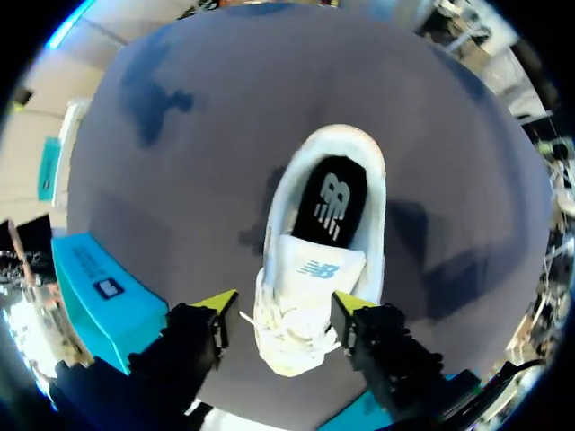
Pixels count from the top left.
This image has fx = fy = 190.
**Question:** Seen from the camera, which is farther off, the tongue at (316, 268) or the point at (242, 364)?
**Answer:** The point at (242, 364).

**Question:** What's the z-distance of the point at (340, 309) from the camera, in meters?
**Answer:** 0.090 meters.

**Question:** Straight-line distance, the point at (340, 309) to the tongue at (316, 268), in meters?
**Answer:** 0.037 meters.

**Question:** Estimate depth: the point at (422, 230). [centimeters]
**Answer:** 20.2 centimeters.

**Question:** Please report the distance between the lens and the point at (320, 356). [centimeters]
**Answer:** 13.9 centimeters.

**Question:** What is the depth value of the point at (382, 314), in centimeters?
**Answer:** 7.1 centimeters.

